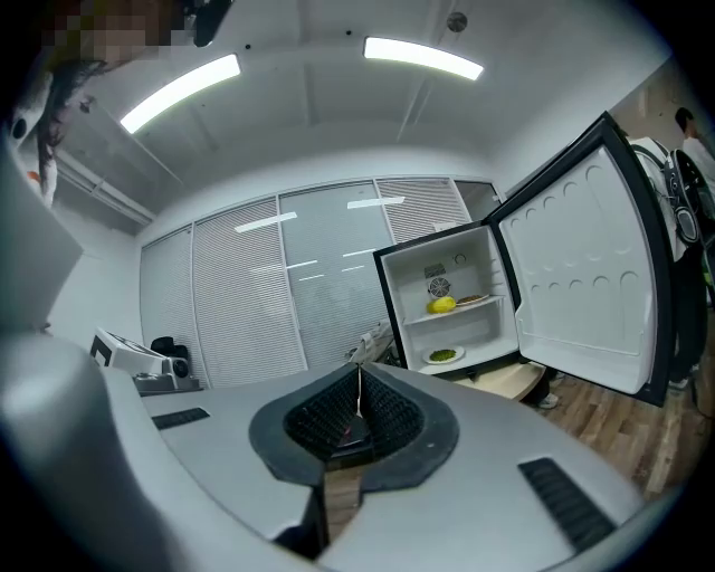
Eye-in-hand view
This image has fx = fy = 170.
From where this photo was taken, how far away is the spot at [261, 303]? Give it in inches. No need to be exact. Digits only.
55
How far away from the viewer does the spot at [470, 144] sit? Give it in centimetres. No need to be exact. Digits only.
193
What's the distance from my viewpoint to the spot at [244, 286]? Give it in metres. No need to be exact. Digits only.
1.42
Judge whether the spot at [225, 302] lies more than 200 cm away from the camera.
Nope
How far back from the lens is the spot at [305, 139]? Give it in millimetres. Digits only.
1719
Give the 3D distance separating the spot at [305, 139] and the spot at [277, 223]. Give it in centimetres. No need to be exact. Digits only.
125
